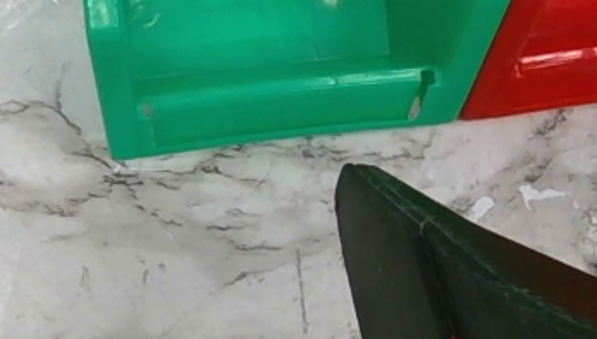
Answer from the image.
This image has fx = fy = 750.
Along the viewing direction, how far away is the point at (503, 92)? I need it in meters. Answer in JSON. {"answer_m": 0.262}
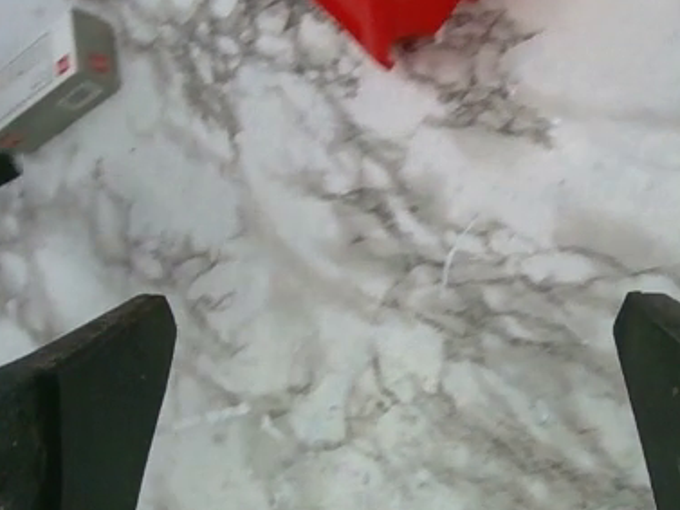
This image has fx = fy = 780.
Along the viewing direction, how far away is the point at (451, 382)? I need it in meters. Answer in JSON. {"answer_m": 0.360}
